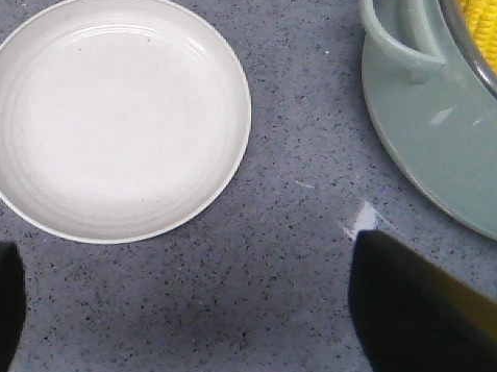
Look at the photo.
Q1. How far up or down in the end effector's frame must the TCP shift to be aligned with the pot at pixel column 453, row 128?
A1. Down 2.9 centimeters.

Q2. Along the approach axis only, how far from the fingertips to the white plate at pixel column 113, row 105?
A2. Approx. 26.9 centimeters.

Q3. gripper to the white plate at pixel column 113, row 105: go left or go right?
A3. Left.

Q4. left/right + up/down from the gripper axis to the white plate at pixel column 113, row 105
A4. Left 5.1 centimeters, down 4.6 centimeters.

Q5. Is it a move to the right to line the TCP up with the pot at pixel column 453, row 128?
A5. Yes.

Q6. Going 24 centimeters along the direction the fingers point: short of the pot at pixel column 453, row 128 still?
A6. No.

